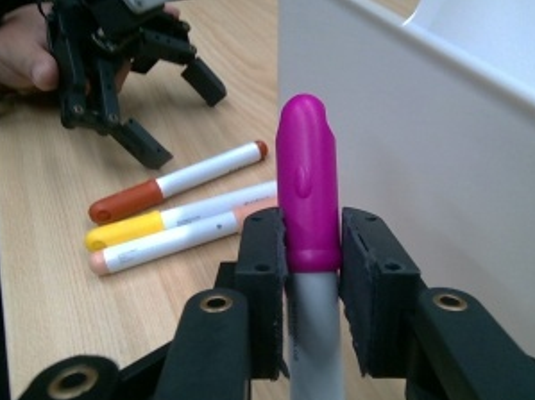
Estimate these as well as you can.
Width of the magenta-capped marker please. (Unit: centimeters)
approximately 1.7 cm
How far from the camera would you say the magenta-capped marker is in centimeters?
approximately 10.9 cm
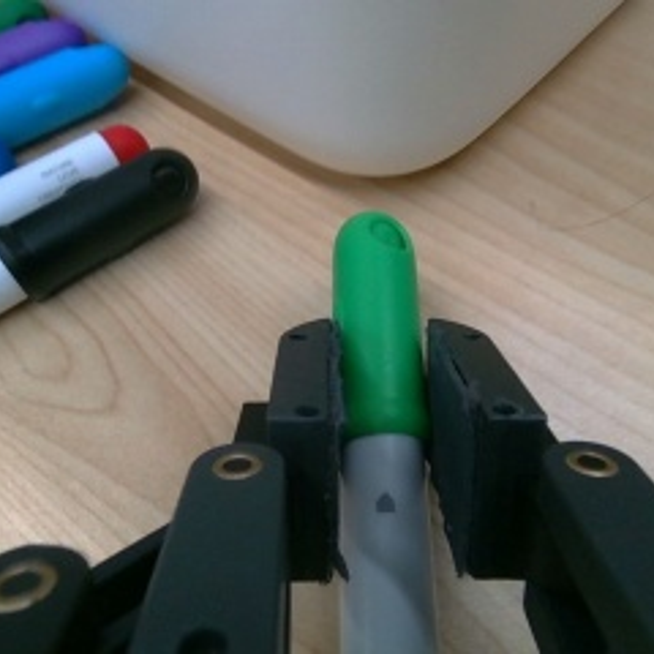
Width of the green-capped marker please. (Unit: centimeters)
approximately 1.4 cm
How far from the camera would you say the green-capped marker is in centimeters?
approximately 9.8 cm
